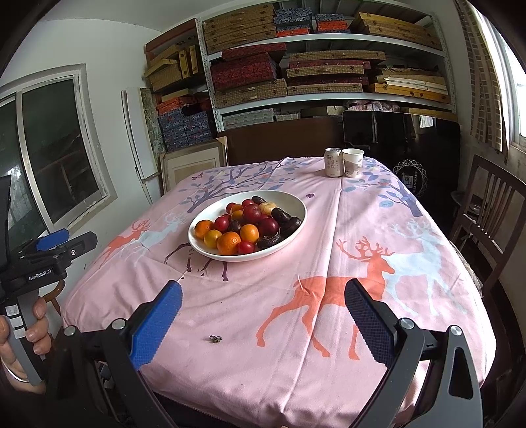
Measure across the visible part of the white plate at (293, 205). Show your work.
Physical size ≈ 25.2 cm
Edge pixels: (188, 236), (307, 216)
Apparent size = √((307 - 188)² + (236 - 216)²) = 121 px
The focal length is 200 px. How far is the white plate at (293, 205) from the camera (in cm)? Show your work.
Distance from the camera = focal length · physical size / apparent size = 200 · 25.2 / 121 = 41.7 cm
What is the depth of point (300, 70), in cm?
106.2
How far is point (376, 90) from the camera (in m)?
0.97
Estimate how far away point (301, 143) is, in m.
1.32
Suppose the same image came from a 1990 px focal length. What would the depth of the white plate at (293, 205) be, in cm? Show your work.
Distance from the camera = focal length · physical size / apparent size = 1990 · 25.2 / 121 = 414.4 cm
